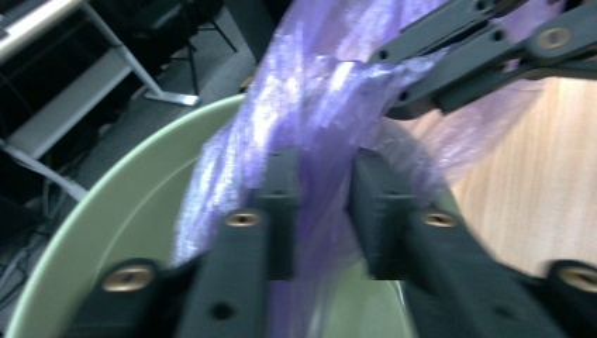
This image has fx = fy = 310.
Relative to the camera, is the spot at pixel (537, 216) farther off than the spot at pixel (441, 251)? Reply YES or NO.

YES

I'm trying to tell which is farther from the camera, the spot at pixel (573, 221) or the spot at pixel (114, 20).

the spot at pixel (114, 20)

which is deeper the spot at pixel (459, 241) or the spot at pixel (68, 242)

the spot at pixel (68, 242)

